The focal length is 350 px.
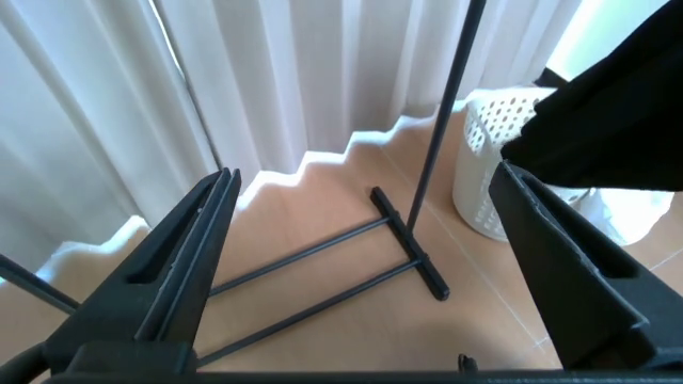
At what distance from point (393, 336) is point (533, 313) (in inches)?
15.14

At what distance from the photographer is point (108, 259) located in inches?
40.09

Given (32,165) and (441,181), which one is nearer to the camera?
(32,165)

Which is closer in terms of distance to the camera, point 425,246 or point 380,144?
point 425,246

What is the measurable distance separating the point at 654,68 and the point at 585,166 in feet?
0.720

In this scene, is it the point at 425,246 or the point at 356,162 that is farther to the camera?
the point at 356,162

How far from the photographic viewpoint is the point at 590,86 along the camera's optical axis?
59.0cm

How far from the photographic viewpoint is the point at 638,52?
51.5 centimetres

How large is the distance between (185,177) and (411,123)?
835 mm

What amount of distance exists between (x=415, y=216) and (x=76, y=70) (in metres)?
0.811

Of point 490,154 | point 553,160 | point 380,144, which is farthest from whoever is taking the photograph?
point 380,144

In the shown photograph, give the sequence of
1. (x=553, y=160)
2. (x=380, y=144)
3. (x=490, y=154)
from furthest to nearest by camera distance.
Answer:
1. (x=380, y=144)
2. (x=490, y=154)
3. (x=553, y=160)

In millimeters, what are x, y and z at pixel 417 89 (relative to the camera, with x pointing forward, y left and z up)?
(1244, -277, 364)

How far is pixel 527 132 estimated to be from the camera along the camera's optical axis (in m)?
0.730

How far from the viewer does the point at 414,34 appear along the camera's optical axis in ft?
3.452

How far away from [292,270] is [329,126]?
1.515 feet

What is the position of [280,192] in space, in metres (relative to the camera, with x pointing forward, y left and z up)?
(1.171, 0.198, -0.003)

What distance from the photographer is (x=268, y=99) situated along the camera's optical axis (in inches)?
36.51

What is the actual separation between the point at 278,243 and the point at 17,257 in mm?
689

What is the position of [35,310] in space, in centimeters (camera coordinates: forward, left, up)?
(93.2, 81.6, -32.2)

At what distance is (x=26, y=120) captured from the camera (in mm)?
695

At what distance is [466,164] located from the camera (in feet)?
3.103

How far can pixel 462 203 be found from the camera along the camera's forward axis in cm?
105.6
